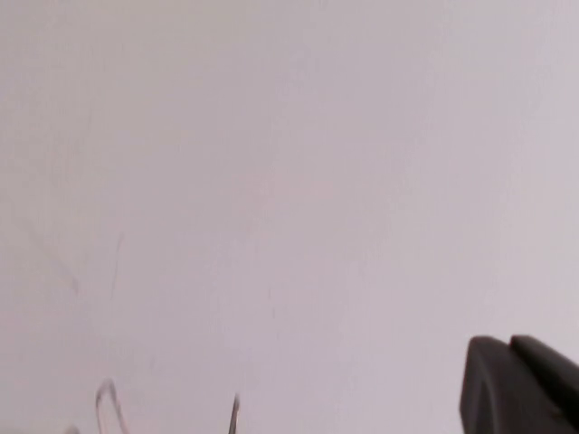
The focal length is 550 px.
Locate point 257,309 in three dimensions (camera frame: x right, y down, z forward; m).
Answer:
(-0.032, 0.085, 0.573)

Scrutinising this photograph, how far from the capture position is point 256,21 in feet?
1.656

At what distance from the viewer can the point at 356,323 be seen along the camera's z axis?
0.581m

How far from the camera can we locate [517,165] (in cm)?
55.0

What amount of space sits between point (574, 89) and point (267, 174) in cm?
30.7

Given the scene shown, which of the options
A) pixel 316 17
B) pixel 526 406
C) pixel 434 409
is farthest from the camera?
pixel 434 409

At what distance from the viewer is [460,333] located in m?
0.589

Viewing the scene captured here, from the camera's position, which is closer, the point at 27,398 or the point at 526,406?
the point at 526,406

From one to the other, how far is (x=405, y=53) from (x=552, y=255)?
10.17 inches

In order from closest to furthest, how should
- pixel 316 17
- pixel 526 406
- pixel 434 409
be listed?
pixel 526 406 → pixel 316 17 → pixel 434 409

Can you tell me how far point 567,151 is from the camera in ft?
1.802

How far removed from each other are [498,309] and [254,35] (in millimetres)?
374

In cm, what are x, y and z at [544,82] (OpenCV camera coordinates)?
(24.6, -14.0, 53.2)

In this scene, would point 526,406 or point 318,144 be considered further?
point 318,144

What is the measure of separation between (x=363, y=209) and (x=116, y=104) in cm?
25.9

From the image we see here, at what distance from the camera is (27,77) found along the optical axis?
1.670ft

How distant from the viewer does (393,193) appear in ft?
1.809

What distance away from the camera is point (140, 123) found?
523 millimetres

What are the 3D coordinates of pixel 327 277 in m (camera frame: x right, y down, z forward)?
(0.041, 0.050, 0.569)

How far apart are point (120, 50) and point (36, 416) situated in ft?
1.260

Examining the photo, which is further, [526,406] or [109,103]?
[109,103]

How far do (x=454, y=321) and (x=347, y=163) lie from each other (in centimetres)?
20.6

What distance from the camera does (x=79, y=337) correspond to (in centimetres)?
56.9
